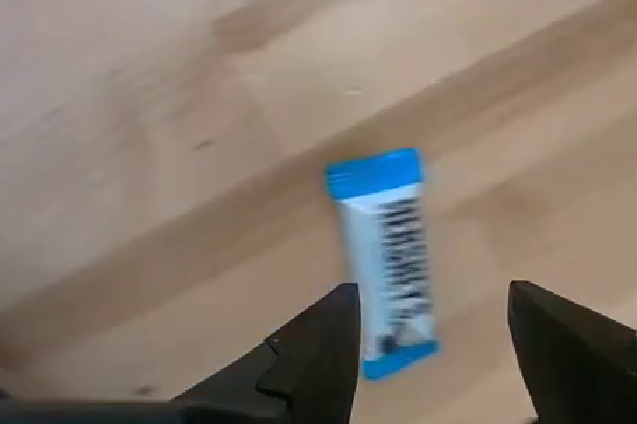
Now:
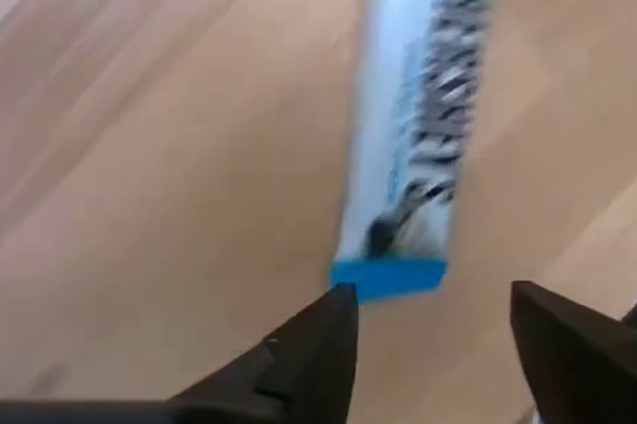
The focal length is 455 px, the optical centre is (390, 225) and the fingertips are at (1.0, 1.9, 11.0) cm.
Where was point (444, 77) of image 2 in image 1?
[401, 250]
